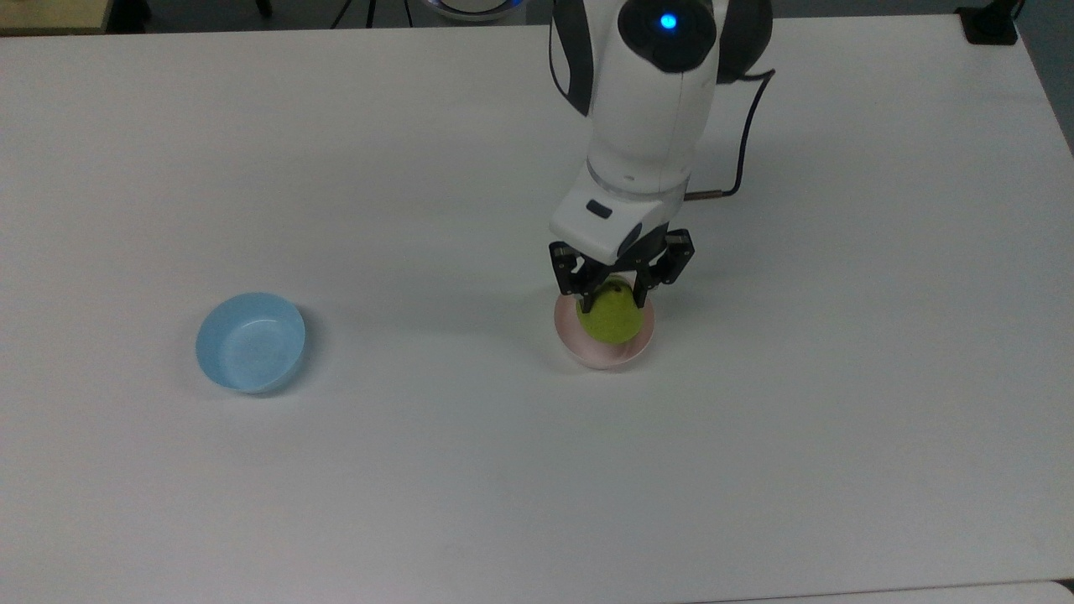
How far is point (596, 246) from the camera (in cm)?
59.7
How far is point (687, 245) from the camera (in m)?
0.726
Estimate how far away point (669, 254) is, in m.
0.736
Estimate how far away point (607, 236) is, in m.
0.597
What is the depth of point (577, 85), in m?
0.580
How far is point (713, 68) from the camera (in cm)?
51.7
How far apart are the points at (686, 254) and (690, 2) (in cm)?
26.6
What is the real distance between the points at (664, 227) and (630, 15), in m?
0.206
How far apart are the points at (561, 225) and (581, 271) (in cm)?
16.2
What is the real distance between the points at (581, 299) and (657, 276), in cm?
8.2
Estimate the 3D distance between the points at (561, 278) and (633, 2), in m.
0.289
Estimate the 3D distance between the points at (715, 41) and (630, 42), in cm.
6.0
